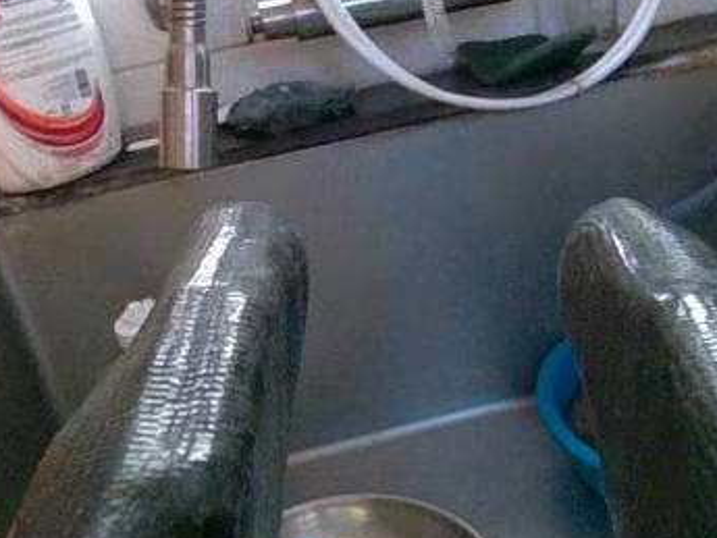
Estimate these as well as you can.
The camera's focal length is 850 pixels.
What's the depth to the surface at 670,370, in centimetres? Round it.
7 cm
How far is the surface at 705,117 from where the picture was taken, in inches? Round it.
20 in
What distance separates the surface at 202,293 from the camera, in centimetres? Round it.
8 cm
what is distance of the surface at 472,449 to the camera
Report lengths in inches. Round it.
21 in
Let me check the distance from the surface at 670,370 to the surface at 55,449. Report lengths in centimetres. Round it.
5 cm
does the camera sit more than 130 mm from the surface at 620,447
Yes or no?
no
